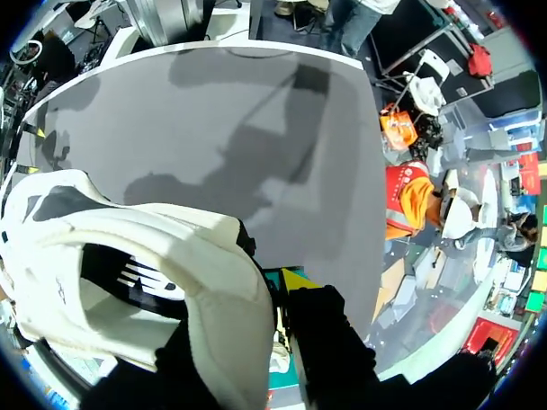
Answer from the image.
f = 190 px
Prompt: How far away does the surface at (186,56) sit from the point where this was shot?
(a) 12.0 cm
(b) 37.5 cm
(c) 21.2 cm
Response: (b) 37.5 cm

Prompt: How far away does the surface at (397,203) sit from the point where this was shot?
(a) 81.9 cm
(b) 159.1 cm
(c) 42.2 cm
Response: (a) 81.9 cm

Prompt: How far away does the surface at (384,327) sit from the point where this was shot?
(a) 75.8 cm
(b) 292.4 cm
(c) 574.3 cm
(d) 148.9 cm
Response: (d) 148.9 cm

